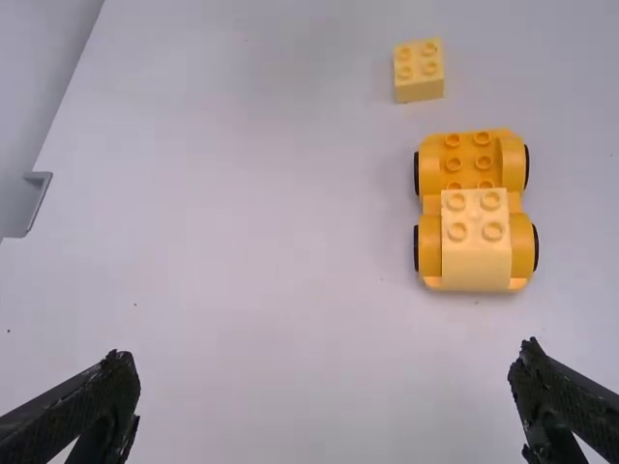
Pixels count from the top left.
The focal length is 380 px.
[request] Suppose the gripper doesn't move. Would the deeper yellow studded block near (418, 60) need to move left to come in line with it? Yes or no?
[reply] yes
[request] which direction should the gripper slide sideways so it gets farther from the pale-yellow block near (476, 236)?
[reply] left
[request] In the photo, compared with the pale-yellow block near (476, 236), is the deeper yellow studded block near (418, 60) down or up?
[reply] up
